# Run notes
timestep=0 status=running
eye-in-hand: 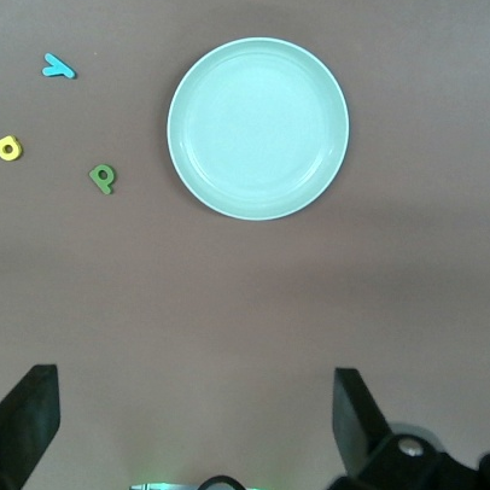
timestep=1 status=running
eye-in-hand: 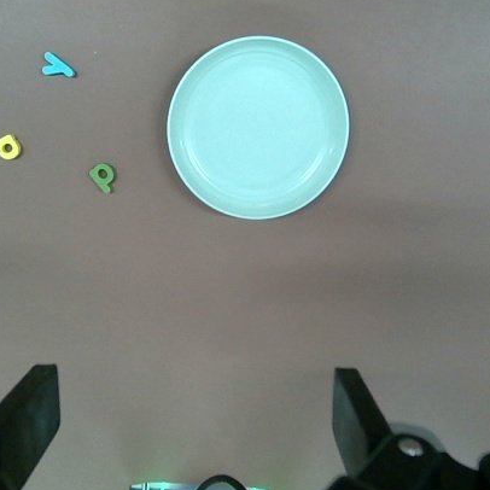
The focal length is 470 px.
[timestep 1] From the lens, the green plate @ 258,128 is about 0.528 metres away.
